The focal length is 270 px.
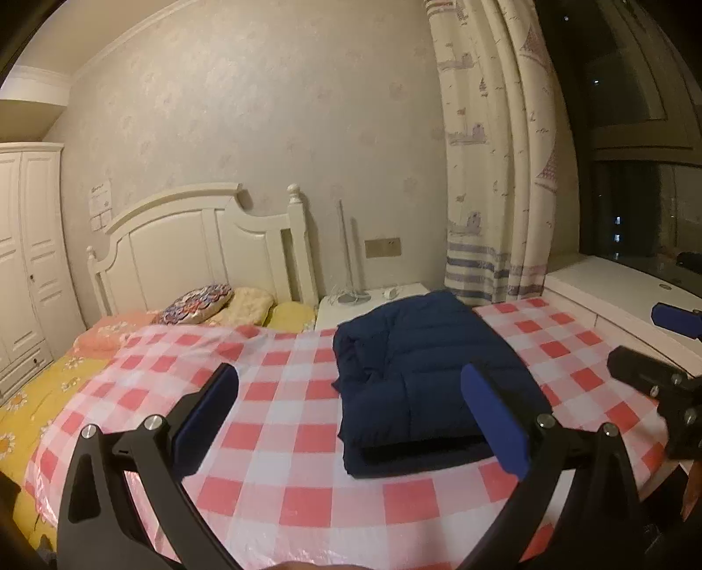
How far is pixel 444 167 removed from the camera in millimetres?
1196

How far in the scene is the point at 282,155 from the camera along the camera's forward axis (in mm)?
1156

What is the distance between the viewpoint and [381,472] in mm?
249

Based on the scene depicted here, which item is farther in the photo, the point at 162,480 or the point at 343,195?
the point at 343,195

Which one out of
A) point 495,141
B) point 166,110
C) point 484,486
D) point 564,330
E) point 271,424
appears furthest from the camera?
point 166,110

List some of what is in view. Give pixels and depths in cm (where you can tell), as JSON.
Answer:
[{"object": "white headboard", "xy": [197, 245], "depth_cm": 121.8}, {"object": "dark blue puffer jacket", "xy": [420, 373], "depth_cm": 28.2}, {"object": "patterned curtain", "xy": [496, 175], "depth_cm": 78.2}, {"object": "white nightstand", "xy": [373, 298]}]

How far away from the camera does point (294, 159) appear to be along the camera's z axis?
116.5 centimetres

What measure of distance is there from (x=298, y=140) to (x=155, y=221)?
87.5 cm

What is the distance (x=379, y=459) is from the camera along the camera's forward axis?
25.6cm

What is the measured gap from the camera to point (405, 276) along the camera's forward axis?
1.36 metres

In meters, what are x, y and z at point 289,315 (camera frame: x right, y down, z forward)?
(-0.257, 0.119, 1.152)

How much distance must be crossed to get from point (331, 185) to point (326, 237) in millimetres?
254

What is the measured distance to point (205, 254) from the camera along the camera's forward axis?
123.6cm

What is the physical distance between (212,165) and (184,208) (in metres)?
0.26

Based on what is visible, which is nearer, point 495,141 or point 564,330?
point 564,330

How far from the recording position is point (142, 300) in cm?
128.6

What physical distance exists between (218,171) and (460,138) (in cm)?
113.4

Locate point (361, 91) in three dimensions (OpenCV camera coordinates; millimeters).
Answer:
(61, -963, 1067)
